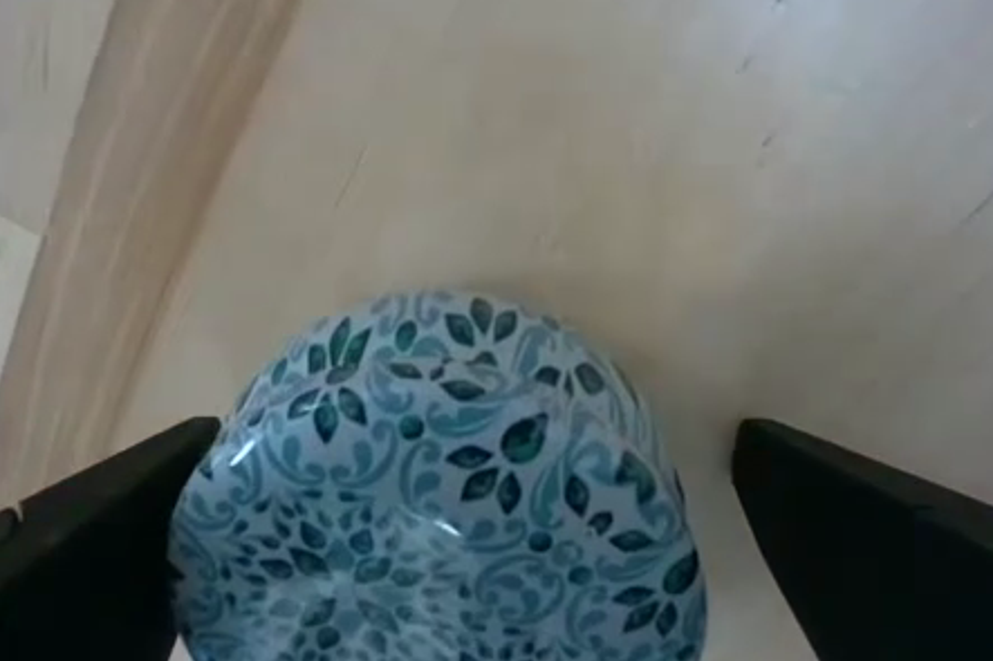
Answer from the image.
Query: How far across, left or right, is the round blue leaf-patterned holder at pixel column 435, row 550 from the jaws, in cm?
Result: 0.8 left
